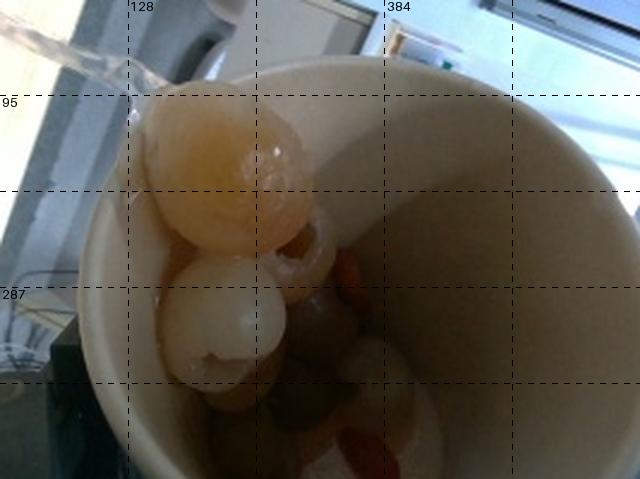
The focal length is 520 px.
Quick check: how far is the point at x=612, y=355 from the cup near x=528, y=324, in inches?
0.8
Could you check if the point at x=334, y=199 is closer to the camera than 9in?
Yes
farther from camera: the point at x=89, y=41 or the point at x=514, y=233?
point at x=89, y=41
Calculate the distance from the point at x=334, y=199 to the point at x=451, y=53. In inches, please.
58.8
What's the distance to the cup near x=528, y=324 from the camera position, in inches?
3.8
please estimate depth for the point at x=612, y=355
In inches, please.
3.1
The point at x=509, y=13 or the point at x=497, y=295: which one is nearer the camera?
point at x=497, y=295
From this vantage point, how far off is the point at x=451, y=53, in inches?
58.3
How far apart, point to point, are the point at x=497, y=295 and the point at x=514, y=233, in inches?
0.6
